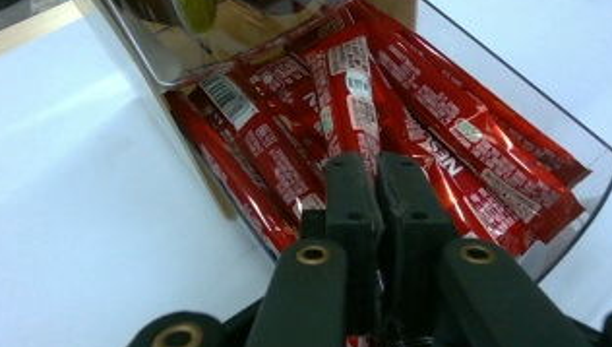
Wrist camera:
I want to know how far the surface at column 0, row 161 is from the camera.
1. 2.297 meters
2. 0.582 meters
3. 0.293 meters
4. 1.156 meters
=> 3
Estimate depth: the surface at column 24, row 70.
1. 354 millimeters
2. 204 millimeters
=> 1
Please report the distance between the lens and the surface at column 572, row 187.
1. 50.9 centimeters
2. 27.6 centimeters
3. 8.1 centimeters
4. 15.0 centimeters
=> 4
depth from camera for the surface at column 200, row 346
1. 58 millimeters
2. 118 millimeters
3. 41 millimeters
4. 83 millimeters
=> 1
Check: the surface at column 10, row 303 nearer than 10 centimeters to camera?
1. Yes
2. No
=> 2
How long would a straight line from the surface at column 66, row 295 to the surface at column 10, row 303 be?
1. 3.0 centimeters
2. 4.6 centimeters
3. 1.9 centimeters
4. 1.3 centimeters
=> 1
